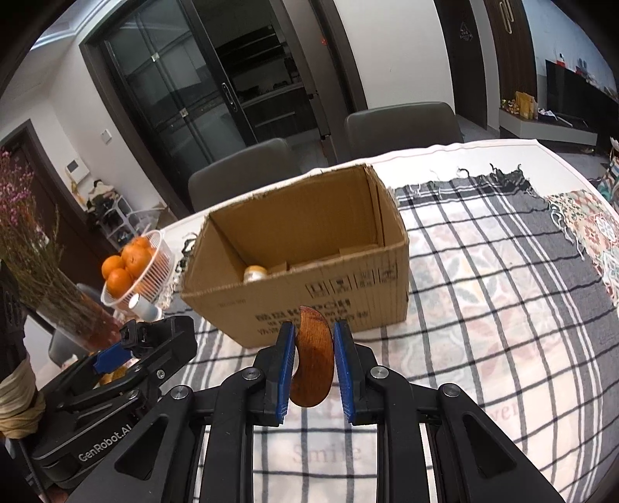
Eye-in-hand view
Which has more distance from the camera: point x=215, y=86 or the box at x=309, y=294? point x=215, y=86
Compared to point x=381, y=241, how much farther from the lens is point x=327, y=83 (centimetres)? Just the number. 86.0
From where this photo was taken, how far away is point x=337, y=196 (centimetres)? Just the number. 30.9
Which is further off, point x=316, y=79 or point x=296, y=138? point x=296, y=138
